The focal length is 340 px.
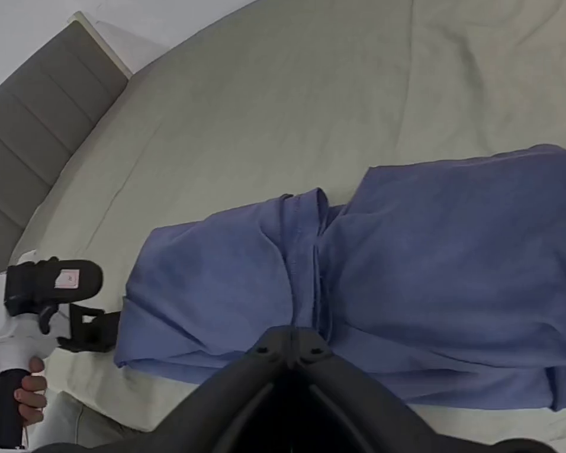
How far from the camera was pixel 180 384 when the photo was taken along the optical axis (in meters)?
0.27

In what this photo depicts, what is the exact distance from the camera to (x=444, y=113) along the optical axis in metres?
0.29

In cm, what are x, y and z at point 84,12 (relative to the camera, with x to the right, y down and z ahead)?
(-83.1, -85.6, 103.6)

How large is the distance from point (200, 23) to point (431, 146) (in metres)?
1.15

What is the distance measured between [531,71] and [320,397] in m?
0.37

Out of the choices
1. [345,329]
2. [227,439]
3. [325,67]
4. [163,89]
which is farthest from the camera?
[163,89]

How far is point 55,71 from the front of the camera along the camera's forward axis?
36.55 inches

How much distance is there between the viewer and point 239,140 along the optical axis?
444 millimetres

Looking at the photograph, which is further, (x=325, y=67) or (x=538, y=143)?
(x=325, y=67)

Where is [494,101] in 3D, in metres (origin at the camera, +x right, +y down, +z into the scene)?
(0.205, -0.116, 0.269)

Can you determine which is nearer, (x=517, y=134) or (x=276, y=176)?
(x=517, y=134)

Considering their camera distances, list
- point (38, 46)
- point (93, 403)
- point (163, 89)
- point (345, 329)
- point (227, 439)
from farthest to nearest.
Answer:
point (38, 46)
point (163, 89)
point (93, 403)
point (345, 329)
point (227, 439)

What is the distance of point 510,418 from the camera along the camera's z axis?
148 mm

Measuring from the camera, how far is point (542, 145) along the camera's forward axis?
0.21m

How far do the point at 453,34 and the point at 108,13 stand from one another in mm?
1307

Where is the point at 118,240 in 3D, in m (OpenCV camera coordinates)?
(-0.241, 0.025, 0.459)

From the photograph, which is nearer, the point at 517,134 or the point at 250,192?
the point at 517,134

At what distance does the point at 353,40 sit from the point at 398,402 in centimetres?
51.9

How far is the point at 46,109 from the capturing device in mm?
897

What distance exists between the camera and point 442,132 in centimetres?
28.3

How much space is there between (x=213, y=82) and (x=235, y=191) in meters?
0.37

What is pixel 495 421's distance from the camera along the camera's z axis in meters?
0.15

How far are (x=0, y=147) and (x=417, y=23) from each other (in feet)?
3.59
